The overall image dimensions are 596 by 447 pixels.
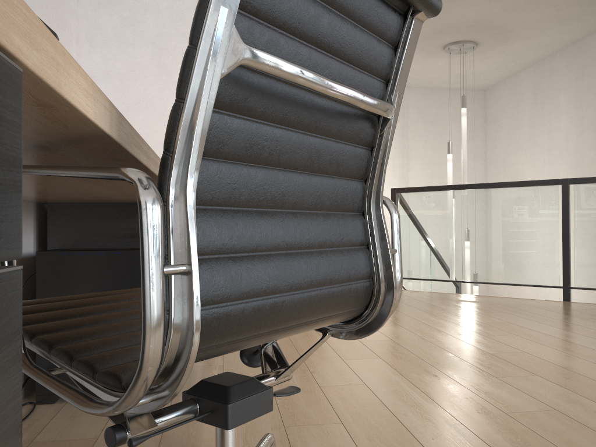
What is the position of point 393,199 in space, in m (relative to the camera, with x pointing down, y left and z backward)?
(-0.24, -0.95, -5.11)

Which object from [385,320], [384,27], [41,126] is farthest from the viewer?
[385,320]

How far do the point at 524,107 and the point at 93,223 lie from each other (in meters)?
6.33

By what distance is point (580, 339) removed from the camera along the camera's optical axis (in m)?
2.78

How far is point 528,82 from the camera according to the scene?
265 inches

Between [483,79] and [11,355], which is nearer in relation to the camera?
[11,355]

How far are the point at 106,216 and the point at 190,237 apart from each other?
5.27 feet

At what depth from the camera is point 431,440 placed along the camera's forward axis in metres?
1.45

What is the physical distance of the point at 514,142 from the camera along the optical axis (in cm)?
708

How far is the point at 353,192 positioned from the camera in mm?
889

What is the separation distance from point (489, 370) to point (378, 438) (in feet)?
2.98

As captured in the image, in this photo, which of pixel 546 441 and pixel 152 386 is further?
pixel 546 441

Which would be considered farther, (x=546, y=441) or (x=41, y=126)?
(x=546, y=441)

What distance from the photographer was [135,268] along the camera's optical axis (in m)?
1.82

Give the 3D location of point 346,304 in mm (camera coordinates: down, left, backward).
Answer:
(136, -82, -866)

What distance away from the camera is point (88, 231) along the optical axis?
202 cm

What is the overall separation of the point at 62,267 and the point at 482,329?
7.65 feet

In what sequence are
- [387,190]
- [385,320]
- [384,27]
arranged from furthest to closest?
[387,190] > [385,320] > [384,27]

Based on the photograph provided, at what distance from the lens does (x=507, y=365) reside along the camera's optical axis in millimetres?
2253

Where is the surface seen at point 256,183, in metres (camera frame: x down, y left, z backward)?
(-0.05, 0.05, -0.69)

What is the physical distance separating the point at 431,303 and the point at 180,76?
385cm

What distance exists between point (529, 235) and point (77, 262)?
12.3ft

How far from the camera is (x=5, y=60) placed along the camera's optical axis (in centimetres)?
31
